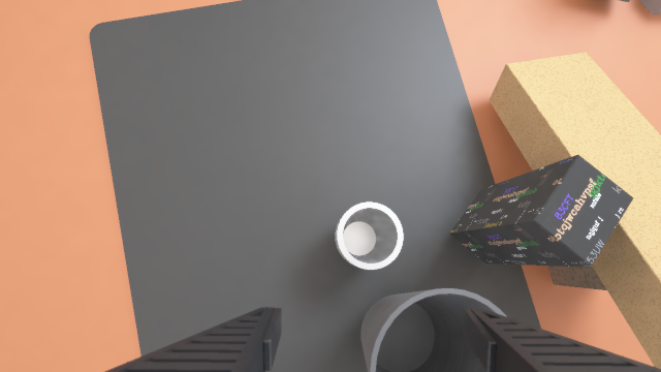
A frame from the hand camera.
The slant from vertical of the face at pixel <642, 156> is 66°.
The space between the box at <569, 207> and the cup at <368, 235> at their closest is 2 inches.
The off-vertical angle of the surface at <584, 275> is 0°.
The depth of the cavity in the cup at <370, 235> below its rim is 2 inches.
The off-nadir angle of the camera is 12°.
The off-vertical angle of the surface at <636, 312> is 0°.
